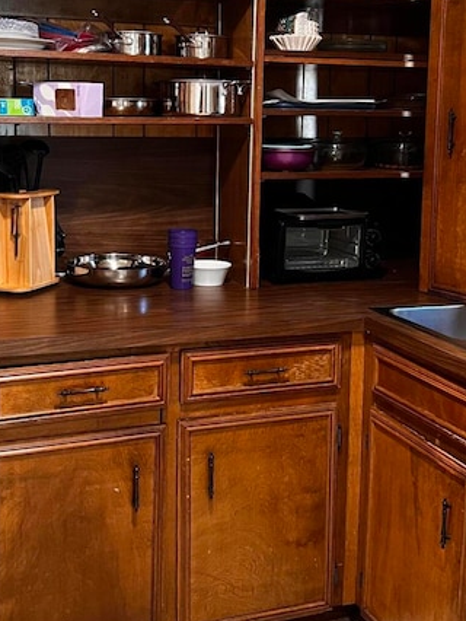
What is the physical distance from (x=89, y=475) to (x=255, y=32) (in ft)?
4.27

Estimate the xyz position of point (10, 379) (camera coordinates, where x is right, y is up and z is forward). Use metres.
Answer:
(-0.51, -0.16, 2.16)

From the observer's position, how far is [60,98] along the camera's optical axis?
2553 mm

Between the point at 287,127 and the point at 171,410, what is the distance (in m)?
1.16

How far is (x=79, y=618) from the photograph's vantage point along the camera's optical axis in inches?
92.9

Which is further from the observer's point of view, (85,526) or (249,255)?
(249,255)

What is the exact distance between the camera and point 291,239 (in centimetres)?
281

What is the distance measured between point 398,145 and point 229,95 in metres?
0.61

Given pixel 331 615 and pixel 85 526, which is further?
pixel 331 615

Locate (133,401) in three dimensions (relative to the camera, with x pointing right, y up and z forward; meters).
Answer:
(-0.24, -0.22, 2.30)

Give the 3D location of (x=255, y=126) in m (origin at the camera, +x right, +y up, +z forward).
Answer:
(0.07, 0.53, 2.70)

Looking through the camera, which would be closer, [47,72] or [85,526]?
[85,526]

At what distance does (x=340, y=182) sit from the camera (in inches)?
125

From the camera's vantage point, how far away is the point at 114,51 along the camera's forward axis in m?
2.63

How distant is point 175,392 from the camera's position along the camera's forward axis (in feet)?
7.70

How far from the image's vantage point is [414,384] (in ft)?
7.61

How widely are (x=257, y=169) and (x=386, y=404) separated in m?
0.77

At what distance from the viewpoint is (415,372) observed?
2.30 meters

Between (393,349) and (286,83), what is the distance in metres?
1.06

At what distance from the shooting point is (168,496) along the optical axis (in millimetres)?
2394

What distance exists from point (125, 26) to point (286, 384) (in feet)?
3.94
